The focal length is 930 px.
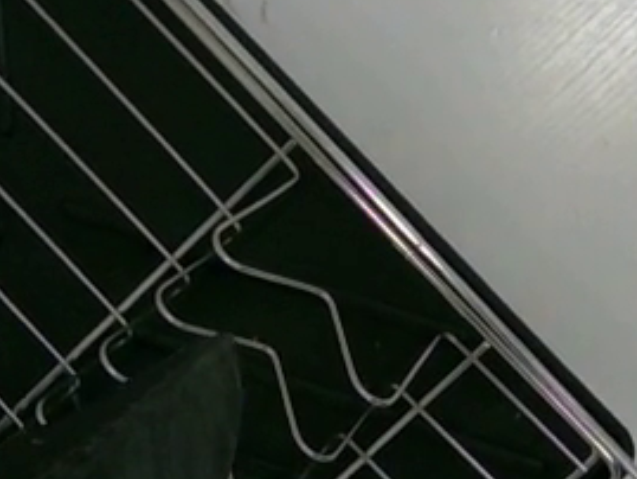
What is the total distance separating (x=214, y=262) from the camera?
1.332 feet

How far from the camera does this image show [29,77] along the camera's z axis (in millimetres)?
410

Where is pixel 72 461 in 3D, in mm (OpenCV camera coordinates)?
(-24, 22, 100)

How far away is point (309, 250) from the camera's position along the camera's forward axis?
1.304 feet

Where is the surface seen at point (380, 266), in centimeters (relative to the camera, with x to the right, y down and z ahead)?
(2.7, 1.1, 39.4)

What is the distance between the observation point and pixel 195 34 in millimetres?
393

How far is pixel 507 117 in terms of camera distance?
0.40 meters

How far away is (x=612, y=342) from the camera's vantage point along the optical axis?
399 mm

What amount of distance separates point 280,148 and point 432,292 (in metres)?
0.09

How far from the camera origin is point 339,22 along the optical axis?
41.0cm

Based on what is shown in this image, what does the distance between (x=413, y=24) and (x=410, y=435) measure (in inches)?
6.92

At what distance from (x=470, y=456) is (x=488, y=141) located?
0.444ft

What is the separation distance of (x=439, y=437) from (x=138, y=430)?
288 millimetres

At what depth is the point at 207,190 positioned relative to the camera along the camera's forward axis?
399 mm

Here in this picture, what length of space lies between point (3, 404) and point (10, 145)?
111 millimetres

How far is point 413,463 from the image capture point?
38.9 cm

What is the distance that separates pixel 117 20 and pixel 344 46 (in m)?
0.09

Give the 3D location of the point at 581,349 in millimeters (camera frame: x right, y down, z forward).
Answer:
(117, 49, 402)
